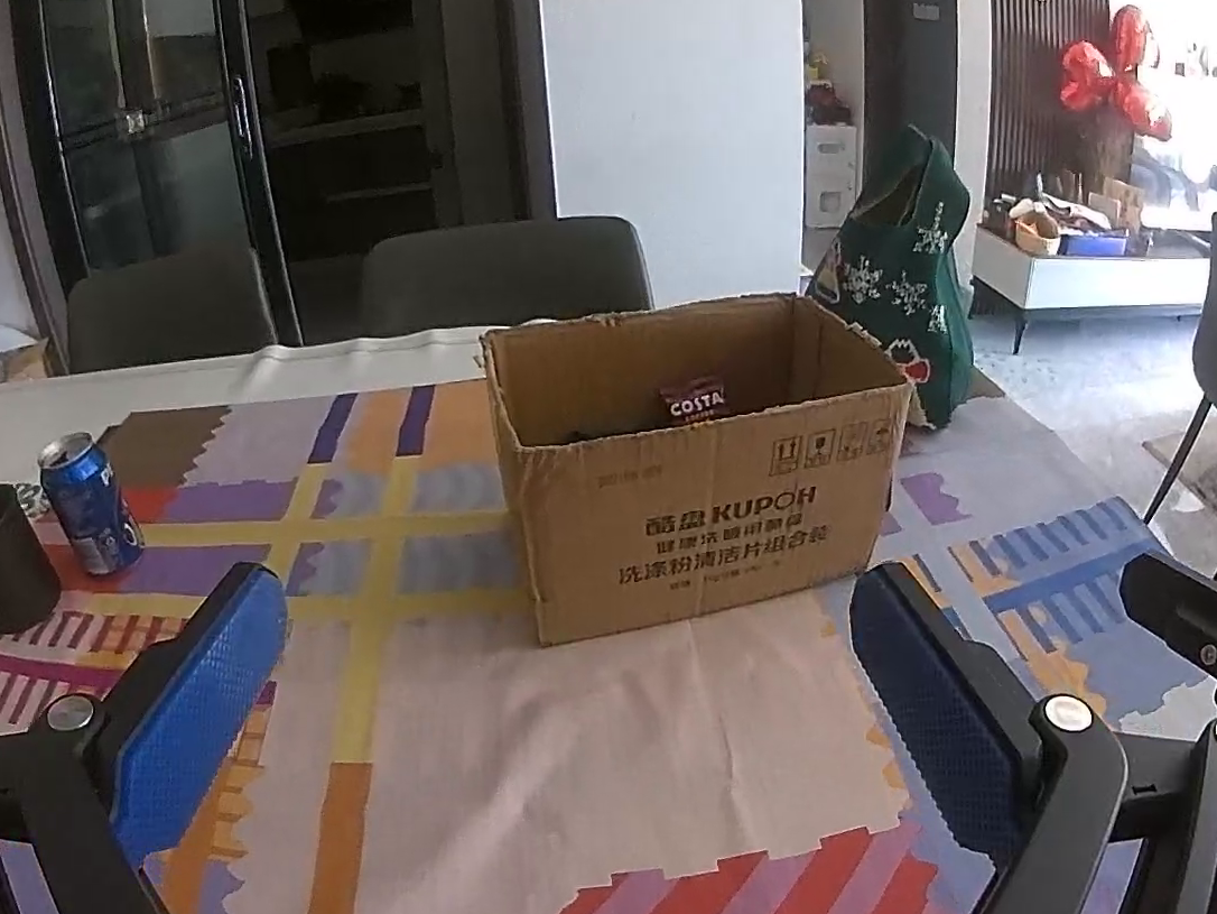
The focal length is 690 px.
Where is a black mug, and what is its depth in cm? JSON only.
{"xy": [6, 583], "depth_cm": 38.2}
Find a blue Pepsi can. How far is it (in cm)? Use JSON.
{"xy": [81, 488], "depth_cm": 42.3}
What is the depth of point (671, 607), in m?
0.397
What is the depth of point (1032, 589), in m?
0.380
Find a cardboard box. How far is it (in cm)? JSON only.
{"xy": [641, 523], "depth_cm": 35.8}
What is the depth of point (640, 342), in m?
0.469
